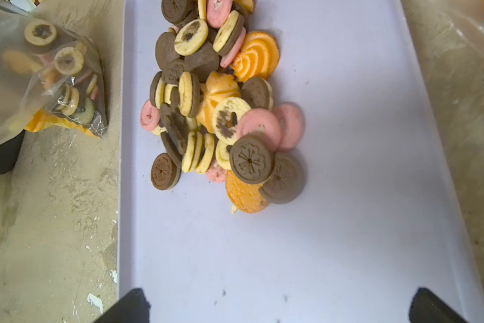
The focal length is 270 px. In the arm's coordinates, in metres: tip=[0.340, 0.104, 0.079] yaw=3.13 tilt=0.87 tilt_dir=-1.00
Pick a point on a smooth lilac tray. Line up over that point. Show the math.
Smooth lilac tray: at (311, 265)
Where the gripper would land: (342, 274)
Gap right in the picture: about -0.020 m
Gap up in the picture: about 0.002 m
Picture right, in the arm's axes = (cos(yaw), sin(yaw)) = (cos(3.13), sin(3.13)) = (-1.000, 0.012)
Picture up, in the arm's axes = (-sin(yaw), cos(yaw)) = (-0.012, -1.000)
Move = gap right * picture right + gap up * picture up = -0.020 * (-1.000, 0.012) + 0.002 * (-0.012, -1.000) = (0.020, -0.002) m
Goal = tip + move = (0.340, 0.104) + (0.020, -0.002) = (0.360, 0.102) m
Length of the move = sqrt(0.020^2 + (-0.002)^2) = 0.02010 m
Lined up to begin with (within 0.02 m)? 0.02010 >= 0.02, so no
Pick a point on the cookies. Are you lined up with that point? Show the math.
Cookies: at (220, 77)
Where the gripper would land: (342, 274)
Gap right in the picture: about -0.078 m
Gap up in the picture: about 0.120 m
Picture right, in the arm's axes = (cos(yaw), sin(yaw)) = (cos(3.13), sin(3.13)) = (-1.000, 0.012)
Picture up, in the arm's axes = (-sin(yaw), cos(yaw)) = (-0.012, -1.000)
Move = gap right * picture right + gap up * picture up = -0.078 * (-1.000, 0.012) + 0.120 * (-0.012, -1.000) = (0.077, -0.121) m
Goal = tip + move = (0.340, 0.104) + (0.077, -0.121) = (0.417, -0.017) m
Length of the move = sqrt(0.077^2 + (-0.121)^2) = 0.143 m
Lined up (within 0.02 m)? 0.143 >= 0.02, so no
